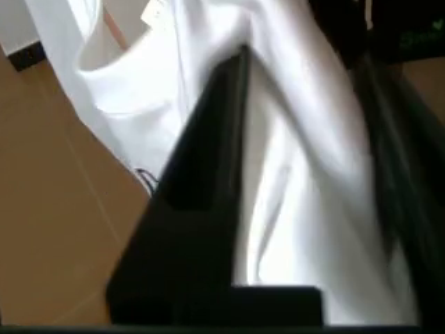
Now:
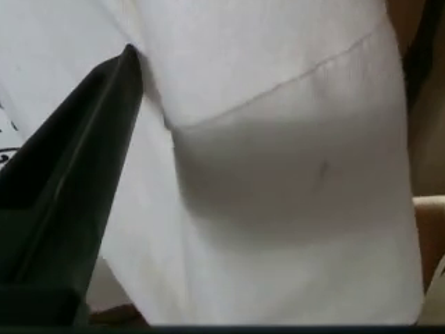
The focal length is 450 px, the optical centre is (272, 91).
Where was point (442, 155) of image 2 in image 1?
out of view
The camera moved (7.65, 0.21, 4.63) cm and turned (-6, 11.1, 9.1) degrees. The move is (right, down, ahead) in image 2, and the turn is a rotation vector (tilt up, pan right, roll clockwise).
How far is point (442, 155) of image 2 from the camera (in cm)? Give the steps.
Same point in image 1: out of view, so can't triangulate
Estimated depth: about 102.1 cm
